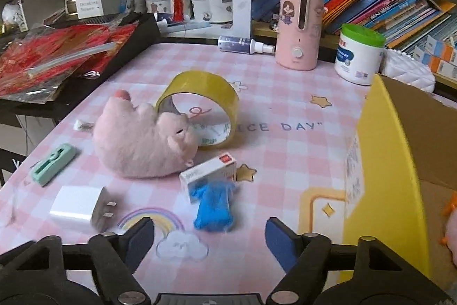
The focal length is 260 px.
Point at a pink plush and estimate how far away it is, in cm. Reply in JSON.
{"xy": [136, 143], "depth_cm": 24.5}
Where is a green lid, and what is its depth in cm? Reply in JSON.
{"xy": [365, 36], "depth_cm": 37.2}
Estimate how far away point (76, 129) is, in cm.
36.2
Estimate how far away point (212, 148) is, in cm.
31.2
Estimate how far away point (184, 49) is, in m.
0.565
